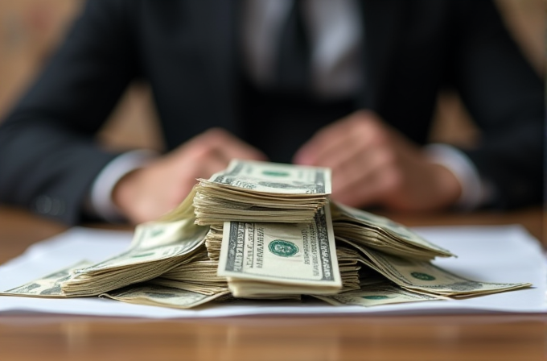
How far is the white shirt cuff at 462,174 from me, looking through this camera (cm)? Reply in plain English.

From the viewpoint of this photo, the white shirt cuff at 462,174 is 104.7 cm away.

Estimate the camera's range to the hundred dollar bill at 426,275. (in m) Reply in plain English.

The hundred dollar bill at 426,275 appears at a camera distance of 0.674 m.

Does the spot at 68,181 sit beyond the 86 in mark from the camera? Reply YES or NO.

NO

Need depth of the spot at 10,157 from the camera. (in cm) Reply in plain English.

The z-distance from the camera to the spot at 10,157 is 108.6 cm.

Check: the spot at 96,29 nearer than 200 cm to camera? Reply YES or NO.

YES

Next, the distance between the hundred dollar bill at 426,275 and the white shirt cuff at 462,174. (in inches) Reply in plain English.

As the crow flies, the hundred dollar bill at 426,275 to the white shirt cuff at 462,174 is 15.4 in.

